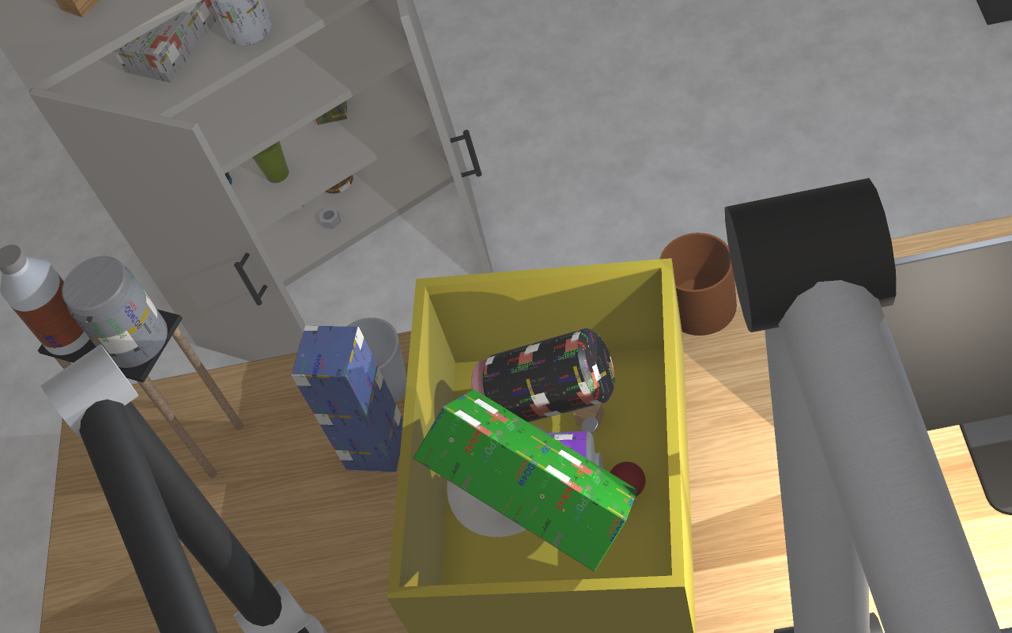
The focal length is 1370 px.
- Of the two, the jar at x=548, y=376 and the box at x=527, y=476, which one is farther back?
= jar
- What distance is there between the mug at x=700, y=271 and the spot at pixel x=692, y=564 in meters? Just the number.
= 0.39
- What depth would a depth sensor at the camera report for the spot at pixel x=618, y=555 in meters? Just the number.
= 1.54
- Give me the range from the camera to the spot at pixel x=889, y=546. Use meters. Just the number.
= 0.84
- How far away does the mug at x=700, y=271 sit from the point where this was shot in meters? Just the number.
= 1.73
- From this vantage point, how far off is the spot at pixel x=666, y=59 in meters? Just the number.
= 2.95
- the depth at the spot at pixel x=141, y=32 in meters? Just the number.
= 2.20
